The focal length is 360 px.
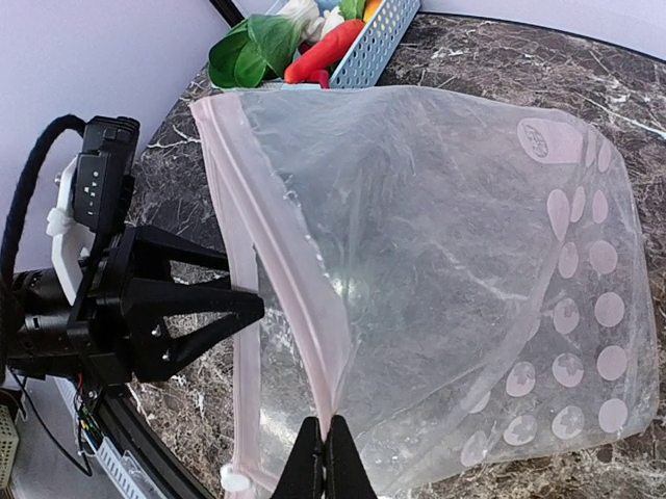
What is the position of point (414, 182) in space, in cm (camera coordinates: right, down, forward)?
(8.4, -6.2, 31.5)

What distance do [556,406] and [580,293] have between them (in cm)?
9.3

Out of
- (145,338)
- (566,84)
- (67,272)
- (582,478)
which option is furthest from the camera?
(566,84)

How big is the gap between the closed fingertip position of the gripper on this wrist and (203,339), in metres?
0.123

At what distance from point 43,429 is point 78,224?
2.107 ft

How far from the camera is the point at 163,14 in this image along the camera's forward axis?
580 mm

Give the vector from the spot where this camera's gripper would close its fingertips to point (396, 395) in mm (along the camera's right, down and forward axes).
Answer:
(61, 69, 183)

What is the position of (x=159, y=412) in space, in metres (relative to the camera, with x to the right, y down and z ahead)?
(-0.205, 0.203, 0.383)

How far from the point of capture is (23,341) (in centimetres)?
15.6

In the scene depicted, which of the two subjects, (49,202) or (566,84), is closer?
(566,84)

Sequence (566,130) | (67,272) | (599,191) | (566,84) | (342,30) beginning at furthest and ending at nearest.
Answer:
(342,30) → (566,84) → (566,130) → (599,191) → (67,272)

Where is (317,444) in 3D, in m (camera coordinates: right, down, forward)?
(-0.001, 0.049, 0.081)

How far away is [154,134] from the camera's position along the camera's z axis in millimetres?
631

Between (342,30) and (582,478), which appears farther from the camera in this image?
(342,30)

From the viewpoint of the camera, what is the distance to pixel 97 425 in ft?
1.378

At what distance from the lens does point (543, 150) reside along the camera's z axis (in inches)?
11.22

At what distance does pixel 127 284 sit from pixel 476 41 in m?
0.485

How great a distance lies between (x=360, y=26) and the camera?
0.405 meters

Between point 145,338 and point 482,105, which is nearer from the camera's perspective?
point 145,338

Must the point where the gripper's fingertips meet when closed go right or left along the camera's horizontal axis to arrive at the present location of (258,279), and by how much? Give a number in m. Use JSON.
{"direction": "left", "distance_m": 0.038}

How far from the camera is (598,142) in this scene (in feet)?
0.867

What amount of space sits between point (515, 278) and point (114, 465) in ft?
1.793

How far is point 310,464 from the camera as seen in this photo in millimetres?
68

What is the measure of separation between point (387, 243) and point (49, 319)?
263mm

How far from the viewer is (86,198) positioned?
0.136 meters

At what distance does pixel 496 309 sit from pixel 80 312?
0.290m

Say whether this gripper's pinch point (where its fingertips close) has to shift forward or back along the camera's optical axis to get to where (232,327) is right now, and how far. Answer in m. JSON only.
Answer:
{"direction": "forward", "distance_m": 0.104}
